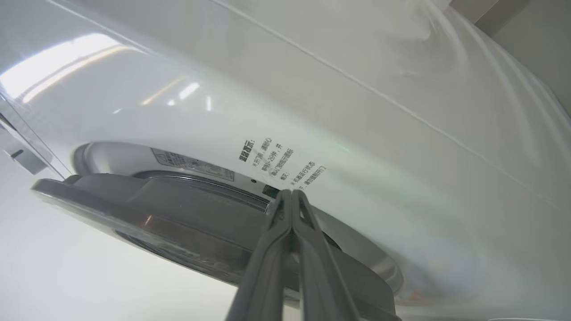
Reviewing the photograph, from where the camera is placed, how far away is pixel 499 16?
1.710ft
